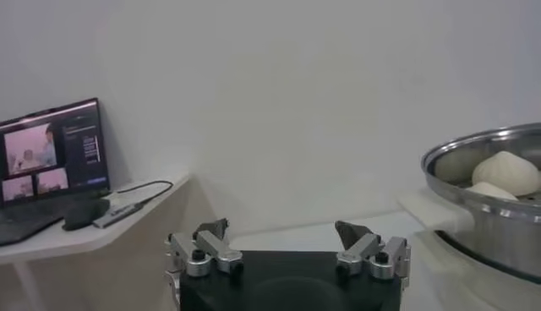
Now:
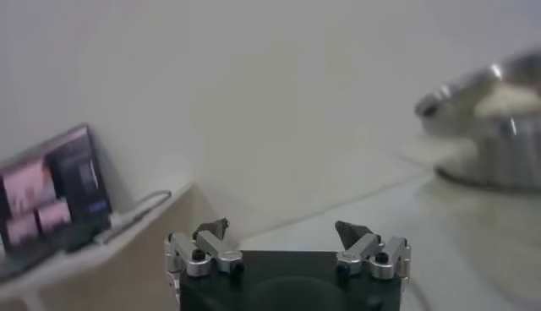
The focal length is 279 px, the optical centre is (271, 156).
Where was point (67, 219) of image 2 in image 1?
[64, 186]
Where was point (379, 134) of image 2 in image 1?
[381, 163]
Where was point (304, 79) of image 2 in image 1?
[320, 96]
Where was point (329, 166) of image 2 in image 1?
[327, 184]
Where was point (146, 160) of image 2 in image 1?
[151, 144]
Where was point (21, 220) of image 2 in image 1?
[17, 180]
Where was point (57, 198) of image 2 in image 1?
[57, 165]
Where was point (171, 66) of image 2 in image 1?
[191, 57]
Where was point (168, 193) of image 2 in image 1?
[169, 183]
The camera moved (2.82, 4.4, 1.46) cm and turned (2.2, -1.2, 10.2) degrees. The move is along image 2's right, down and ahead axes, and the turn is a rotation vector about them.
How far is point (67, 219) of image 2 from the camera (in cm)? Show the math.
Match in image 1: (64, 186)
Lens distortion: small
Without the rotation = (64, 186) rotated by (-2.2, 1.2, -10.2) degrees = (81, 232)
Disparity in x = 81 - 67 = 14 px
Pixels from centre = 81 - 271 = -190 px
Depth = (focal length * move right - pixels from centre * move ahead) / disparity = (279 * 2.82 - (-190) * 1.46) / 14 = (786.78 - (-277.4)) / 14 = 1064.18 / 14 = 76.0 cm
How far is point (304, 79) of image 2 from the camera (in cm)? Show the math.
Match in image 1: (320, 96)
Lens distortion: small
Without the rotation = (320, 96) rotated by (-2.2, 1.2, -10.2) degrees = (315, 99)
Disparity in y = 99 - 79 = 20 px
Pixels from centre = 99 - 156 = -57 px
Depth = (focal length * move down - pixels from centre * move ahead) / disparity = (279 * 4.4 - (-57) * 1.46) / 20 = (1227.6 - (-83.22)) / 20 = 1310.82 / 20 = 65.5 cm
